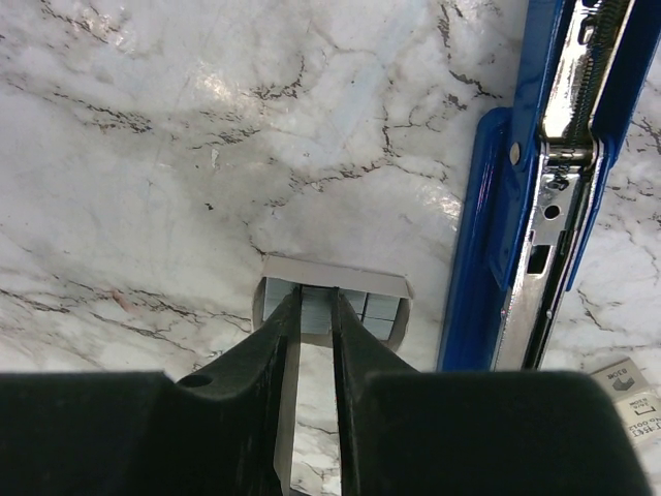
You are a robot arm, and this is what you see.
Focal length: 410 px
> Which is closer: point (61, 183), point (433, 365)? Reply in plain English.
Point (61, 183), it seems.
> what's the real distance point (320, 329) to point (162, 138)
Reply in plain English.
That's roughly 9.1 centimeters.
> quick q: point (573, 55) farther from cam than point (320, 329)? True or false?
False.
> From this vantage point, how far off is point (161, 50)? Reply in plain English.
About 12.0 centimeters from the camera.
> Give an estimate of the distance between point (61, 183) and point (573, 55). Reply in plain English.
roughly 16.5 centimeters
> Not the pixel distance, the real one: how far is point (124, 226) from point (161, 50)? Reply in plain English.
Best guess: 6.7 centimeters.
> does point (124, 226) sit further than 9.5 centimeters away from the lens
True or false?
True.
